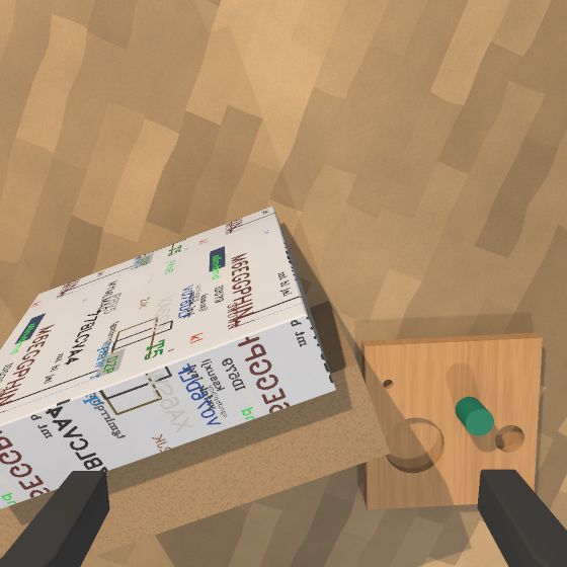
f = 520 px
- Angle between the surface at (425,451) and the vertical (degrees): 90
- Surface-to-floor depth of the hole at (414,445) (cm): 0.4
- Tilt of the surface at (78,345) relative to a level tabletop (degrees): 75
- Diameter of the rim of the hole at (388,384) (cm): 0.5
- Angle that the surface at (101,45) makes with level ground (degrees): 0
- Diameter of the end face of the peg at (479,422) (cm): 1.3
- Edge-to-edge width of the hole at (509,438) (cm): 1.4
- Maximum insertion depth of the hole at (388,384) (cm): 0.6
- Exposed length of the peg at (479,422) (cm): 1.4
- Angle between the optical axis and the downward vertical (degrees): 11
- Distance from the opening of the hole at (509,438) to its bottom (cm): 0.5
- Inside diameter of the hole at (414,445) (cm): 2.9
